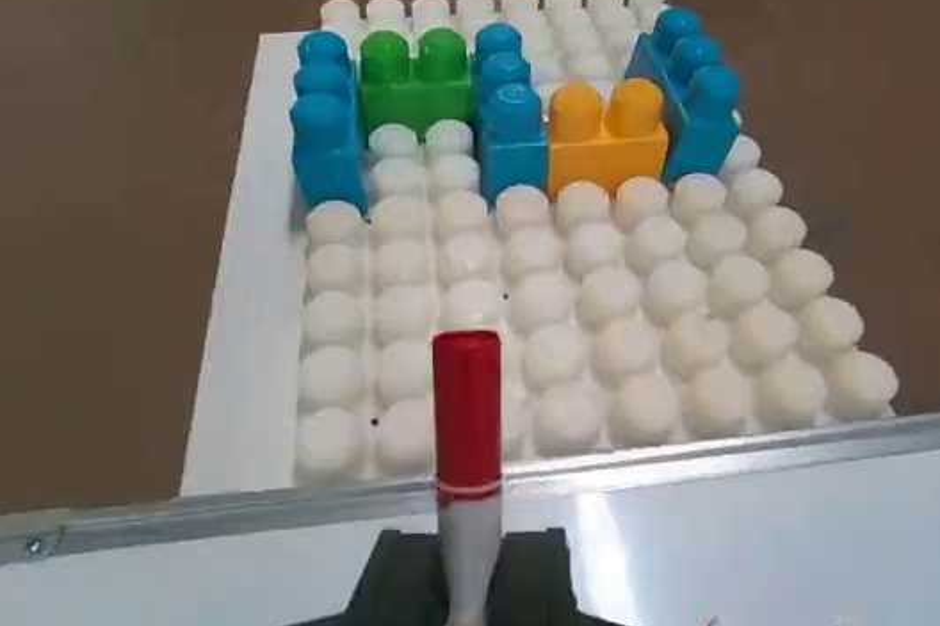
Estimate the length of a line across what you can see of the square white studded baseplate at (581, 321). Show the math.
Real size: about 32.1 cm
Edge pixels: (221, 260), (893, 375)
Apparent size = sqrt((893 - 221)^2 + (375 - 260)^2) = 682 px
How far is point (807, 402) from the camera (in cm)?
27.7
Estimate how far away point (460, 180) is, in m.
0.361
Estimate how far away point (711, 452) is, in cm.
27.0
